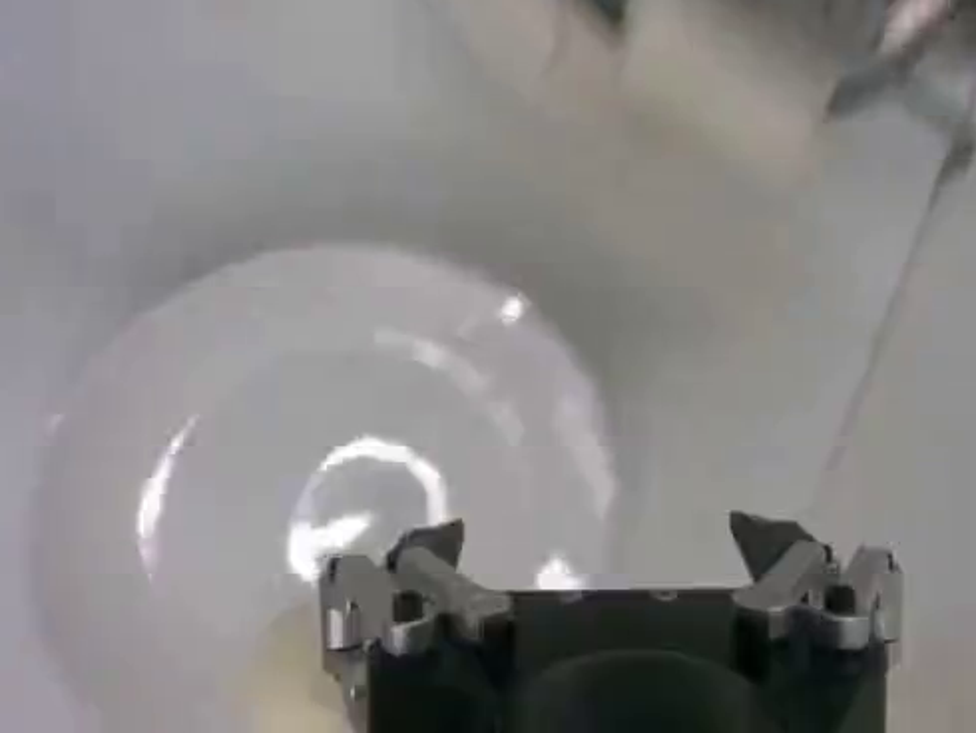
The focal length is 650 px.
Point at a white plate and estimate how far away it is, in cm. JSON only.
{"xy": [347, 397], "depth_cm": 36.7}
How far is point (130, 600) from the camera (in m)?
0.337
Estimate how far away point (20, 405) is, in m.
0.316
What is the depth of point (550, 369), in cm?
38.7
